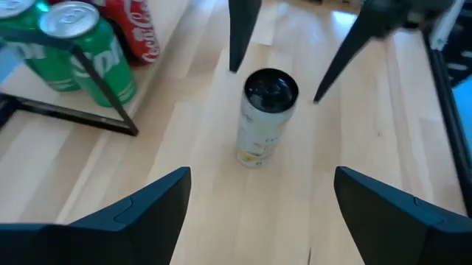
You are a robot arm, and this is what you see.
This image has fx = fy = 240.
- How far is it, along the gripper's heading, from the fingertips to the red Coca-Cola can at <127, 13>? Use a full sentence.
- Looking down the gripper's axis, the fingertips are behind the red Coca-Cola can at <127, 13> by 22.2 centimetres.
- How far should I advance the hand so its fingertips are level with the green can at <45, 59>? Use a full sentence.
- To be level with the green can at <45, 59>, the gripper must still advance 19.8 centimetres.
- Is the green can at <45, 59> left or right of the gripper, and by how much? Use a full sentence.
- The lateral move that lines the hand up with the green can at <45, 59> is 24.1 centimetres to the left.
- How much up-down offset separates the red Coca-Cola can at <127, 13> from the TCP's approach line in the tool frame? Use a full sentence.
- The TCP, moving up or down in the tool frame to center on the red Coca-Cola can at <127, 13>, needs to go 9.6 centimetres up.
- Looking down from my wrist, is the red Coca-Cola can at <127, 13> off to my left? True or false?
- true
